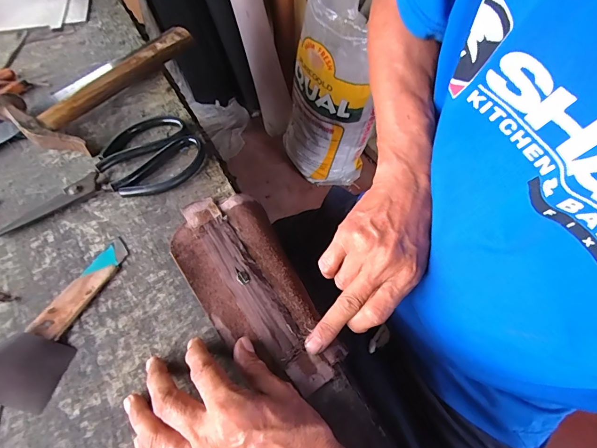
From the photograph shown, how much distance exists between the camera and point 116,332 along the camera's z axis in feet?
1.028

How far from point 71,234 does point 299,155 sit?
105.0 cm

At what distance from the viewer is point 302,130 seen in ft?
4.130

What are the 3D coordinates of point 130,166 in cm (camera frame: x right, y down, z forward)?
(-18.3, -6.2, 41.2)

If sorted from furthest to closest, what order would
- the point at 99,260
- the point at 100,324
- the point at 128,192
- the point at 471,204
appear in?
the point at 128,192
the point at 99,260
the point at 100,324
the point at 471,204

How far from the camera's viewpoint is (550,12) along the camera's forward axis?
20.1 cm

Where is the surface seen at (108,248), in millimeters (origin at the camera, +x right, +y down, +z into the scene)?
(-180, 24, 357)

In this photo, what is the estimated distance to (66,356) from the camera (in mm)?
302

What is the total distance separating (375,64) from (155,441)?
0.358m

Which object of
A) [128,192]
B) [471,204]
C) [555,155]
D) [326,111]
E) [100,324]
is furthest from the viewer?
[326,111]

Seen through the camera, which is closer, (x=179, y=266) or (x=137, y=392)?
(x=137, y=392)

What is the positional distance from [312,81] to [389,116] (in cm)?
82.7

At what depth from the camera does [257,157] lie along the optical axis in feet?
4.932

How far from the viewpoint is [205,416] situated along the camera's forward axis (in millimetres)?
233

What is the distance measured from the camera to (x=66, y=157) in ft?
1.399

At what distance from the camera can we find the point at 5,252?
0.360 meters

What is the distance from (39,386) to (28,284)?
9.8cm

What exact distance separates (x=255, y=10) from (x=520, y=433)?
1.560 m

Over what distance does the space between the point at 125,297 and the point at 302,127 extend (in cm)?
101.5

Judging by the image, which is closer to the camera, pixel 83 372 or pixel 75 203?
pixel 83 372

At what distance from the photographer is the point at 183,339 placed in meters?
0.308

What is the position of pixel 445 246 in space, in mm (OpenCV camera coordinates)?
(117, 19, 289)

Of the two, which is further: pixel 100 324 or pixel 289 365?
pixel 100 324
